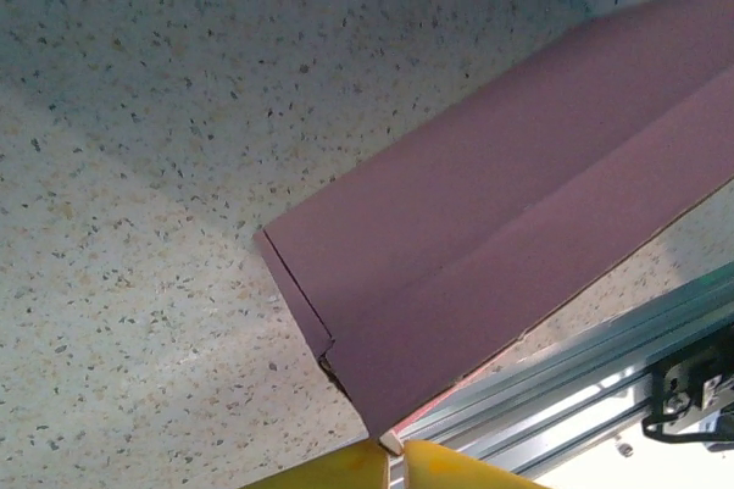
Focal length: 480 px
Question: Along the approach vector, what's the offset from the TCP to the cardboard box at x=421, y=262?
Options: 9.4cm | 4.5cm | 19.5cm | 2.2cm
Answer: 4.5cm

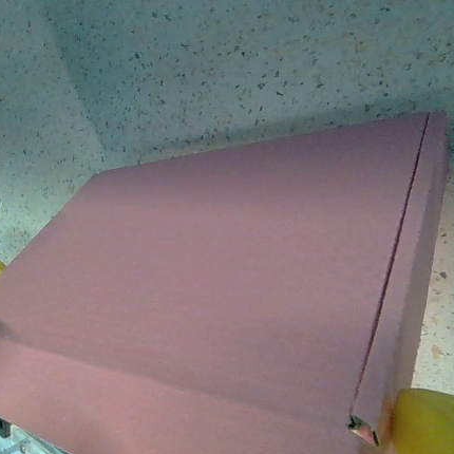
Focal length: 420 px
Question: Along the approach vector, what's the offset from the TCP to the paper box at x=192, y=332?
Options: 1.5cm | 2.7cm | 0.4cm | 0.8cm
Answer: 2.7cm

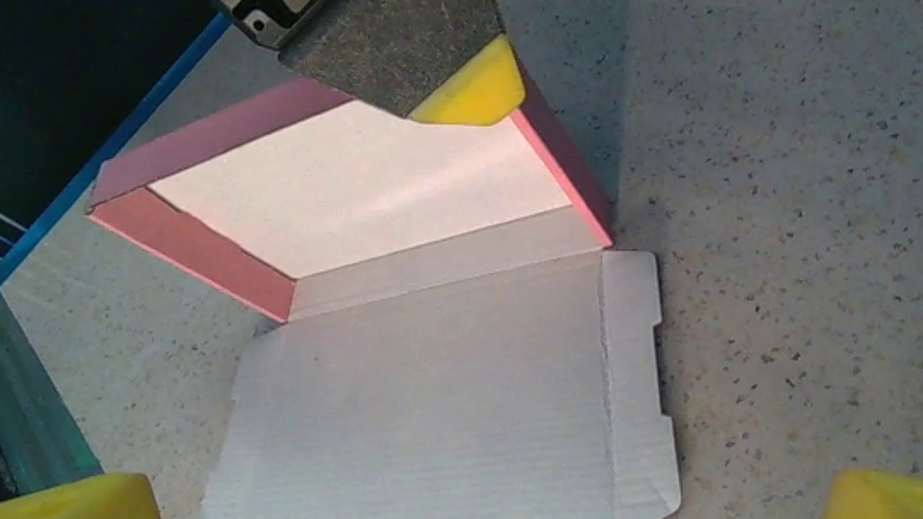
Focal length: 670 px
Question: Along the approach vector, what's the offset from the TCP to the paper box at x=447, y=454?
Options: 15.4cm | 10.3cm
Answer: 15.4cm

